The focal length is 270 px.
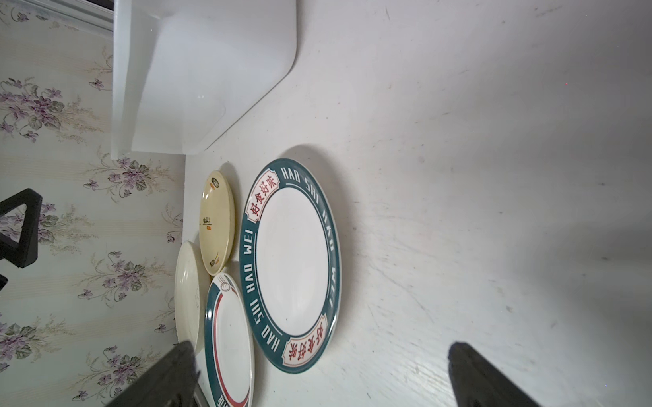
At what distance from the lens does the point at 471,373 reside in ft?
0.280

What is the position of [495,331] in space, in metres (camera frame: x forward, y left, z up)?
(0.130, -0.080, -0.057)

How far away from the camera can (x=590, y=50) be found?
109mm

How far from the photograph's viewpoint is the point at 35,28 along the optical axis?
538mm

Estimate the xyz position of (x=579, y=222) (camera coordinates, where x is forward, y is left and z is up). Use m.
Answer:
(0.110, -0.100, -0.007)

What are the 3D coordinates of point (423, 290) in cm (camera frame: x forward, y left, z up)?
(15.8, -5.6, -4.8)

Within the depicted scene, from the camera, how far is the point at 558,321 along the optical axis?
0.113m

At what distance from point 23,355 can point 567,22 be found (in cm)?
91.1

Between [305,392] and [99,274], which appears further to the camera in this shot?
[99,274]

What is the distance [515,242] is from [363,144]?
110 mm

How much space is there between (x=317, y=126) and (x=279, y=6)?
10.9 cm

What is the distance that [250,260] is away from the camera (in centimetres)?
31.8

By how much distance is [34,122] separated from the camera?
54.0cm

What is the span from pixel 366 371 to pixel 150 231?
682 mm

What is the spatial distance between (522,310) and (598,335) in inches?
0.93

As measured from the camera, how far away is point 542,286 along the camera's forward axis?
0.118 metres

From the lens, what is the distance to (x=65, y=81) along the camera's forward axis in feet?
1.869

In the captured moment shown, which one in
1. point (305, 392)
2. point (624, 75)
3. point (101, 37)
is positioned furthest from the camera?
point (101, 37)

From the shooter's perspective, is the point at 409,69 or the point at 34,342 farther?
the point at 34,342

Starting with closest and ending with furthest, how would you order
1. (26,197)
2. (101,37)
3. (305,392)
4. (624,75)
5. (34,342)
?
(624,75)
(305,392)
(26,197)
(34,342)
(101,37)

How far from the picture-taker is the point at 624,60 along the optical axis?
4.03 inches

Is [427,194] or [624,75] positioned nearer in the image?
[624,75]

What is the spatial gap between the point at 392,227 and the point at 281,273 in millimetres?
147
